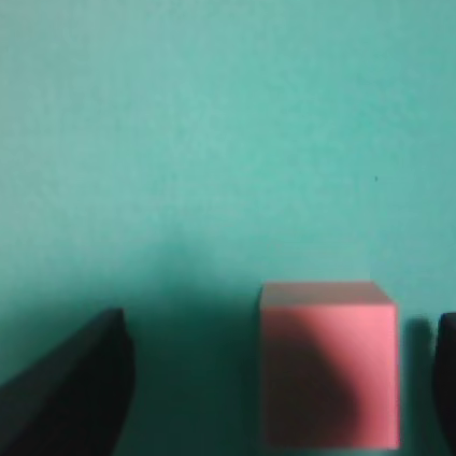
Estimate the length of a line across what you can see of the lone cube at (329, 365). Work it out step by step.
Physical size ≈ 3.0 cm
Edges: (260, 365), (398, 365)
Size in the image = 398 - 260 = 138 px
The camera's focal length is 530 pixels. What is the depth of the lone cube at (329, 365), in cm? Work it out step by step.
Distance from the camera = focal length · physical size / size in the image = 530 · 3.0 / 138 = 11.5 cm
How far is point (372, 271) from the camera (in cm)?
14.1
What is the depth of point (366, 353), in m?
0.113
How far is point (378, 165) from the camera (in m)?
0.140
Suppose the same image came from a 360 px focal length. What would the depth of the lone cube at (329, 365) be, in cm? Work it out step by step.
Distance from the camera = focal length · physical size / size in the image = 360 · 3.0 / 138 = 7.8 cm
